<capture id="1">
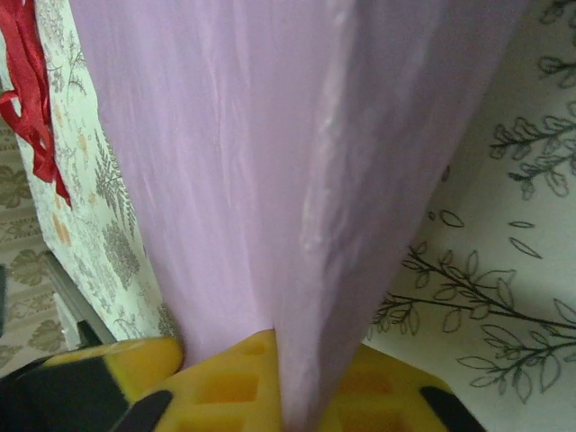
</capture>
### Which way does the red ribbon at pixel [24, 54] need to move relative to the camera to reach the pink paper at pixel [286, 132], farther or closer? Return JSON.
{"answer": "closer"}

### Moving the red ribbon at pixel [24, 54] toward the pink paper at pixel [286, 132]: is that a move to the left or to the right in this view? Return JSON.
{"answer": "right"}

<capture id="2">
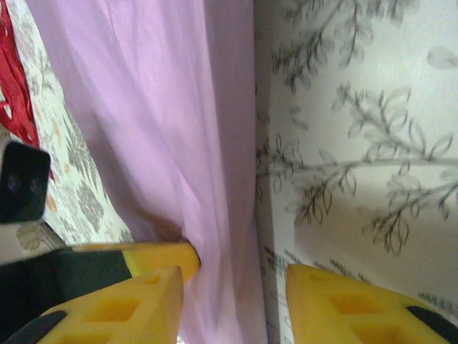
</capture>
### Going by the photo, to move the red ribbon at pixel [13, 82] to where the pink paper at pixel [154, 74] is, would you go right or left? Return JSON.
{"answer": "right"}

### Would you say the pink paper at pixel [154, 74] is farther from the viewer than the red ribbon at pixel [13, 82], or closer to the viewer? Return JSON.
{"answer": "closer"}

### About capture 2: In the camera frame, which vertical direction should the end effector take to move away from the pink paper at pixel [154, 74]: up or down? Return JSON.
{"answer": "down"}

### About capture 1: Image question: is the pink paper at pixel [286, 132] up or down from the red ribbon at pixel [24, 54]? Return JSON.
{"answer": "down"}

